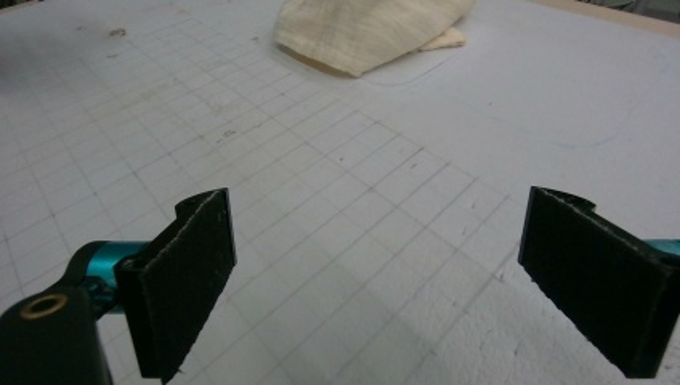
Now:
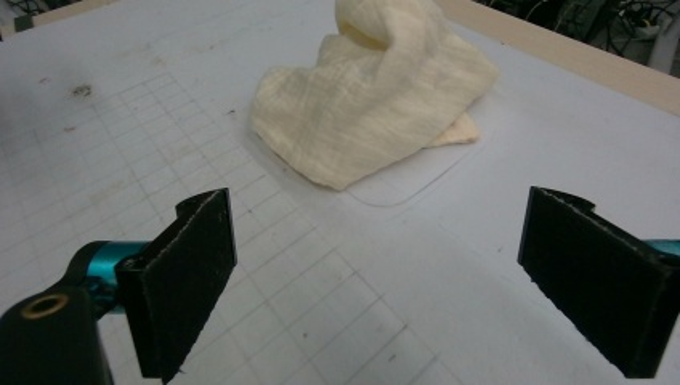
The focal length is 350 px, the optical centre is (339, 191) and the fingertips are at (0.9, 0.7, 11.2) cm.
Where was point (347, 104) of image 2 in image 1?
out of view
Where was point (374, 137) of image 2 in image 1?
[384, 25]
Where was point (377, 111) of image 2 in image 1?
[385, 4]
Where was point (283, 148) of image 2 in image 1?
[307, 48]
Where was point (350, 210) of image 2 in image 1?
[366, 88]
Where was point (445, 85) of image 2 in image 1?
out of view
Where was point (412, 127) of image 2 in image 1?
[414, 21]
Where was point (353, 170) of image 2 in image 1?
[367, 56]
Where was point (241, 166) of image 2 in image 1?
[269, 69]
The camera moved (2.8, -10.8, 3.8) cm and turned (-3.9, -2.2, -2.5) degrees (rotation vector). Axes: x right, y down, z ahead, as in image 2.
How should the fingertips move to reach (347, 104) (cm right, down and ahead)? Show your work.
Same point in image 1: out of view, so can't triangulate
Depth ≈ 21.2 cm
Right of the camera = (x - centre x) * depth / focal length = (347 - 339) * 21.2 / 350 = 0.5 cm
Down from the camera = (y - centre y) * depth / focal length = (104 - 191) * 21.2 / 350 = -5.3 cm
From the fingertips = (right, down, depth) - fingertips = (0.5, -5.3, 21.2) - (0.9, 0.7, 11.2) = (-0.4, -6.0, 10.0) cm
Between the fingers? no
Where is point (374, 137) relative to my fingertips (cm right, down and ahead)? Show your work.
Same point in image 1: (384, 25)
Lens distortion: small
Corrected for the turn = (384, 25) rotated by (3.9, 2.2, 2.5) degrees = (408, -4)
Disparity in y = -4 - 137 = -141 px
Pixels from centre = -4 - 191 = -195 px
Depth = (focal length * move down - pixels from centre * move ahead) / disparity = (350 * (-10.8) - (-195) * 3.8) / (-141) = (-3780 - (-741)) / (-141) = -3039 / (-141) = 21.6 cm
Right of the camera = (x - centre x) * depth / focal length = (374 - 339) * 21.6 / 350 = 2.2 cm
Down from the camera = (y - centre y) * depth / focal length = (137 - 191) * 21.6 / 350 = -3.3 cm
From the fingertips = (right, down, depth) - fingertips = (2.2, -3.3, 21.6) - (0.9, 0.7, 11.2) = (1.3, -4.0, 10.4) cm
Between the fingers? no
